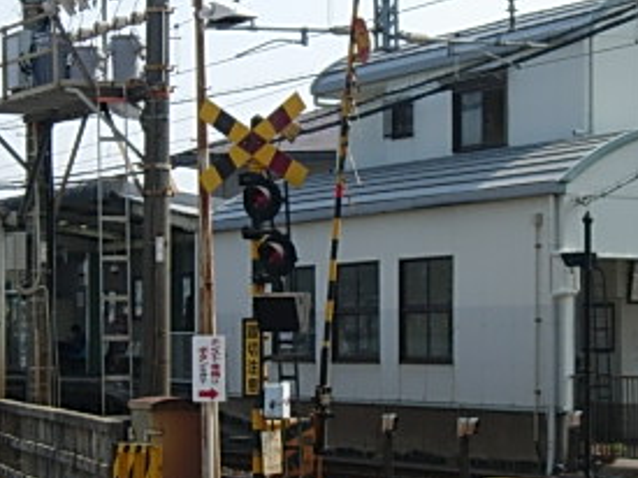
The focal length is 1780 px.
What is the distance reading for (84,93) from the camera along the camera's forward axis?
23303mm

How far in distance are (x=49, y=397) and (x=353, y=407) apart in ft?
29.6

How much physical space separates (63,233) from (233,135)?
14293mm

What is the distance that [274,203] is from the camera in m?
18.3

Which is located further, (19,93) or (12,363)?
(12,363)

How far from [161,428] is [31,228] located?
689 centimetres

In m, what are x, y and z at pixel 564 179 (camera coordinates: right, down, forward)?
(3.76, -0.90, 27.46)

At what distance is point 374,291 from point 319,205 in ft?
9.36

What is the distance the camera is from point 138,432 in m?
19.1

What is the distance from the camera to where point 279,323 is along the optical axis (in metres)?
18.2

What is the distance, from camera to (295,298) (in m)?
18.2

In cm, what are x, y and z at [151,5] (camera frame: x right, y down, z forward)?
(-190, -264, 2039)

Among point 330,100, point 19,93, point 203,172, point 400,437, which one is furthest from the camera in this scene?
point 330,100

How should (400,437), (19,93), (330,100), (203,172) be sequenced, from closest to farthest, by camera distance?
(203,172)
(19,93)
(400,437)
(330,100)

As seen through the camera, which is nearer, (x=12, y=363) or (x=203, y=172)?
(x=203, y=172)

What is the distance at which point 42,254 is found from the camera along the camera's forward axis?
25254mm

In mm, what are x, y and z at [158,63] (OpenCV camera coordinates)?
(-1804, -1969, 20193)

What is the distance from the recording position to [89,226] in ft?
101

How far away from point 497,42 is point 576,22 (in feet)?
4.75

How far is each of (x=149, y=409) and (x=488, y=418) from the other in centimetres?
1100

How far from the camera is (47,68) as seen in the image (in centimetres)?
2447

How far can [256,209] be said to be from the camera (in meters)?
18.3

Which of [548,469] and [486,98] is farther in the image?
[486,98]
